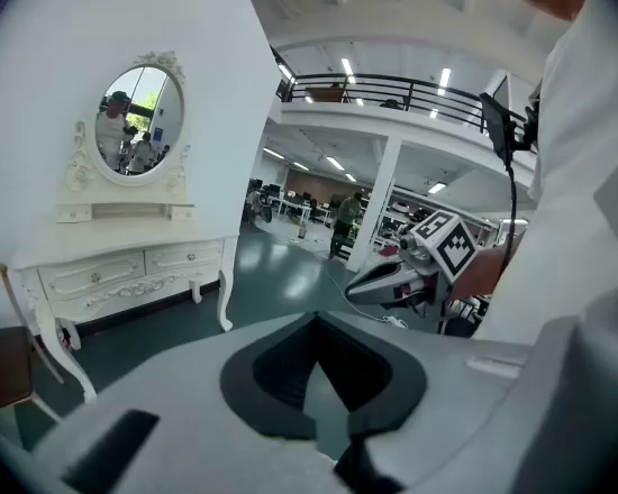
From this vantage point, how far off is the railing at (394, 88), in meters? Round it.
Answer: 2.25 m.
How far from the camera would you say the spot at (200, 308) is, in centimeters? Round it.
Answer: 121 cm.
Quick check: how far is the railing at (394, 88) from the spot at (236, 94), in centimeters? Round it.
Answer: 326 cm.
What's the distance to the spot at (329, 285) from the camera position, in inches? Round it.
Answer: 95 in.
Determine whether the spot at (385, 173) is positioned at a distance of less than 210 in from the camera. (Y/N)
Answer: Y.
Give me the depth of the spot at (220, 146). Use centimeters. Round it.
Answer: 98 cm.
